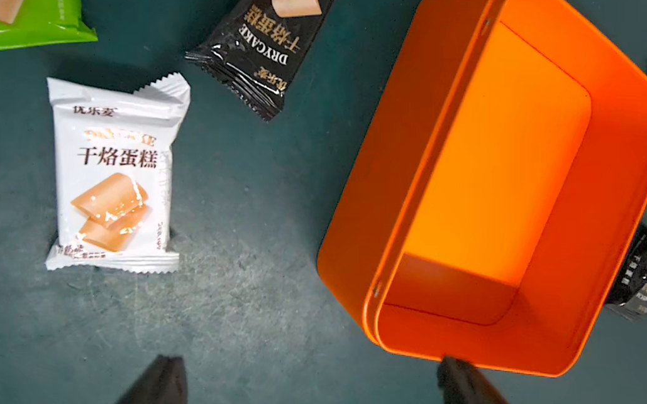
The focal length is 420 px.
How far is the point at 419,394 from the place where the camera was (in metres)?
0.326

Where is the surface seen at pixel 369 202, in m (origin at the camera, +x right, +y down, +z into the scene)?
(0.024, -0.001, 0.220)

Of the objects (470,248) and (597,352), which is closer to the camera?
(470,248)

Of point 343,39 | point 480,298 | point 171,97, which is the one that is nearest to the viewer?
point 171,97

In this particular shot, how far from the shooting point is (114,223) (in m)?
0.178

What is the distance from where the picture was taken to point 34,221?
18.0cm

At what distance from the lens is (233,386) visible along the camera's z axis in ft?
0.826

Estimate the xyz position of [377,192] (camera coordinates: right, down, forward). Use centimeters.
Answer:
(2.7, -0.5, 21.7)

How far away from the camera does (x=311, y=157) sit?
22.7 centimetres

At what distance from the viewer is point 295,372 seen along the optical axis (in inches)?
10.56

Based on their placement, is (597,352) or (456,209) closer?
(456,209)

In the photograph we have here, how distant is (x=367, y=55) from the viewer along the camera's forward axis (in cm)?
22.3

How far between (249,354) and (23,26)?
0.187 meters

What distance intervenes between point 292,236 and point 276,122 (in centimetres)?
6.2

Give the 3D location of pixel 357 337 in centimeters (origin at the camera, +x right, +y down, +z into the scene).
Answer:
(2.1, 7.9, 28.2)

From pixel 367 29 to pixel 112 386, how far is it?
0.215 meters

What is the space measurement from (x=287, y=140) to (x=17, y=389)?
0.539 ft

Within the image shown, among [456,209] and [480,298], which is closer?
[456,209]

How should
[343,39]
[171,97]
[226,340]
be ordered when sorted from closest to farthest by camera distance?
[171,97], [343,39], [226,340]

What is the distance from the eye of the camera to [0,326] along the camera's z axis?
18.8cm

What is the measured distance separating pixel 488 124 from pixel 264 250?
0.528ft

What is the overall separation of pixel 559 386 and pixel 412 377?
0.603 ft

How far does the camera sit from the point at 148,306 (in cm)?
21.4
